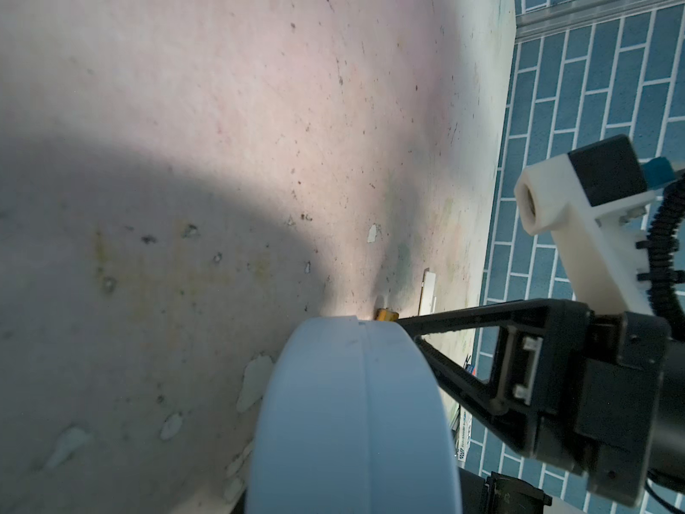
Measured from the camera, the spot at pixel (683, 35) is 0.500 m away.
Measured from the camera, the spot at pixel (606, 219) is 0.125 m away.
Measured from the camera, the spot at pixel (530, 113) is 0.625 m away.
